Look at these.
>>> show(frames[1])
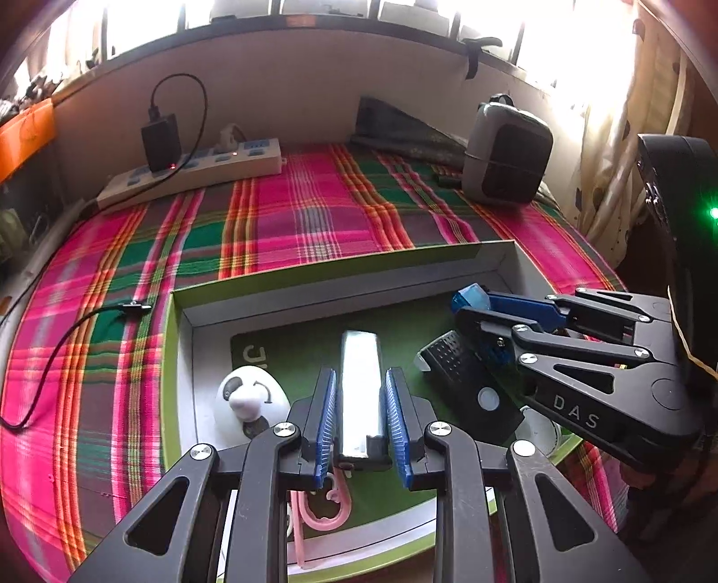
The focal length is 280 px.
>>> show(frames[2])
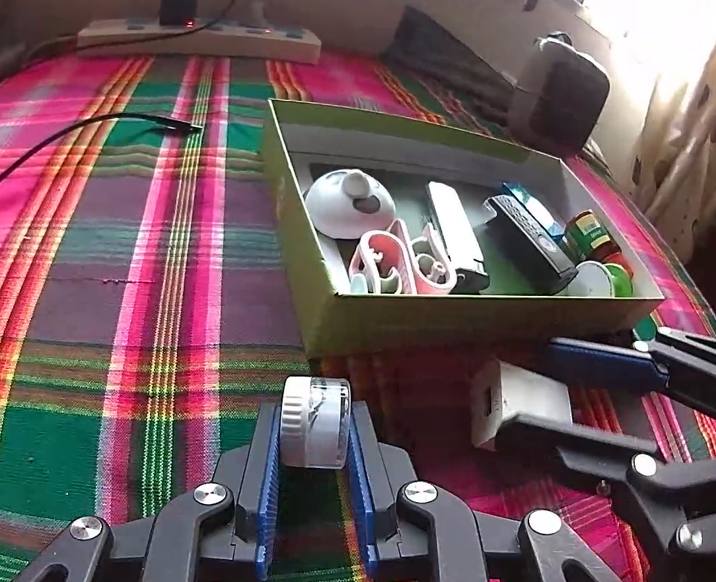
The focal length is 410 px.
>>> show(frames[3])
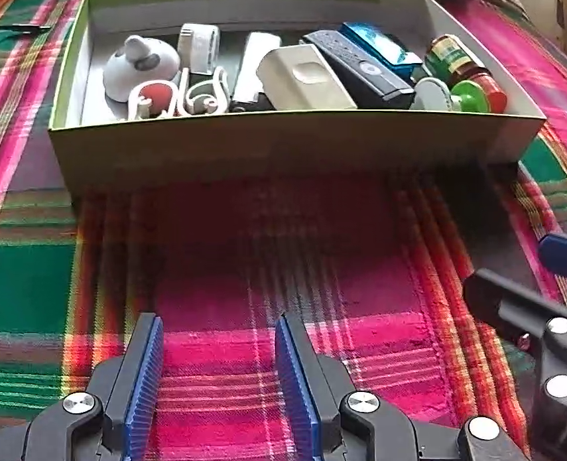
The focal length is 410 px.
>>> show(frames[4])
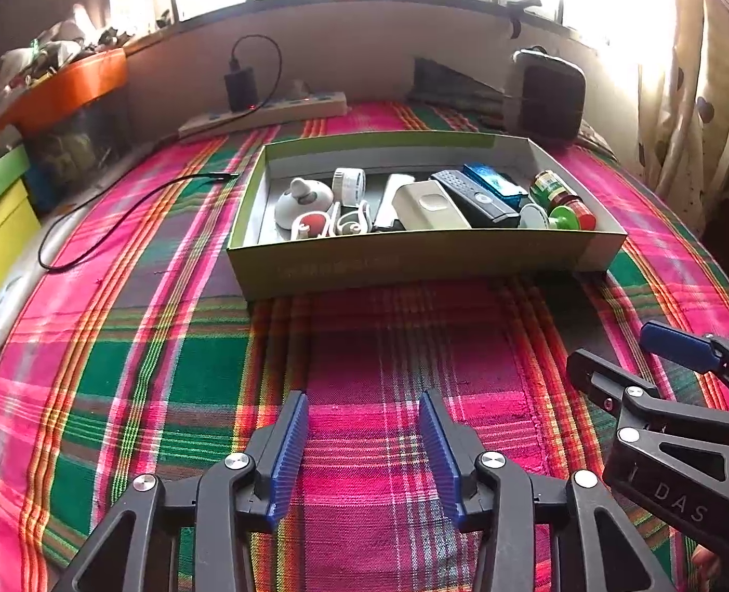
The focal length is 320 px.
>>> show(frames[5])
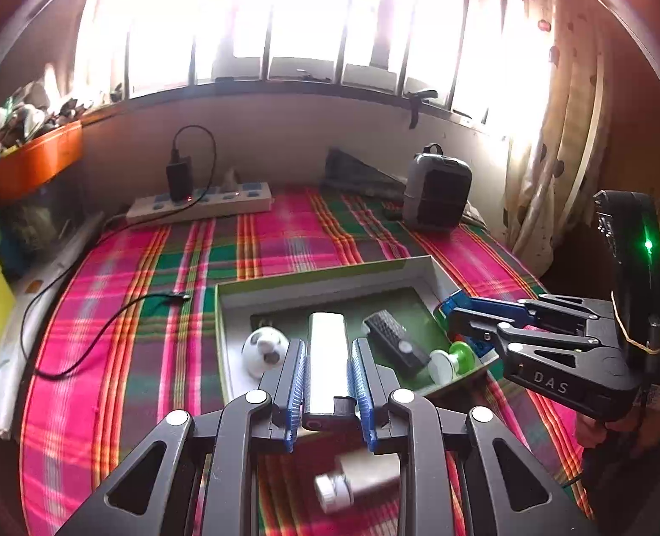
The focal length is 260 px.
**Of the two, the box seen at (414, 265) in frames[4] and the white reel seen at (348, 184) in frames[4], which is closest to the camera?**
box

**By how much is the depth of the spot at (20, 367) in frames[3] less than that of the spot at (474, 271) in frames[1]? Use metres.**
0.094

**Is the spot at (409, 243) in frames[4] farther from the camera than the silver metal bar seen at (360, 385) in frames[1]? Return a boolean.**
True

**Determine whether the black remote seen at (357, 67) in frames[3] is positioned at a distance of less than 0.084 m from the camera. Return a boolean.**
False

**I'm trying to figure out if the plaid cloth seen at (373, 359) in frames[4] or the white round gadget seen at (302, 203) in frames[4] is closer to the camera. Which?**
plaid cloth

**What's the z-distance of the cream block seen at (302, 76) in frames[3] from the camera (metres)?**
0.175

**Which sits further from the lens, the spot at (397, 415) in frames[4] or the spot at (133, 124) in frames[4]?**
spot at (133, 124) in frames[4]

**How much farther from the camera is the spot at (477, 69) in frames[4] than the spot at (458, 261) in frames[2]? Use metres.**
0.243

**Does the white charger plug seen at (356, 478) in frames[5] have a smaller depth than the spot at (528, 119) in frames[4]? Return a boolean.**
True

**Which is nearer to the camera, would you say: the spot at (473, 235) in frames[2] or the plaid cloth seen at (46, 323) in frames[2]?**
plaid cloth seen at (46, 323) in frames[2]

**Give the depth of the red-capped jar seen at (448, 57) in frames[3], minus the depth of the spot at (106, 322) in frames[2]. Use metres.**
0.091

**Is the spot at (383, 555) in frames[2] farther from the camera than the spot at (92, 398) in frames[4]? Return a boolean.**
False

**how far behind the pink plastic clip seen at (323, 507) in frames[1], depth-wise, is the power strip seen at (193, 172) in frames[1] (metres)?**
0.161

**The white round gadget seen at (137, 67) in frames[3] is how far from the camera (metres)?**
0.179

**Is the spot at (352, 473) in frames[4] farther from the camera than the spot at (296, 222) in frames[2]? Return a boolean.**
False

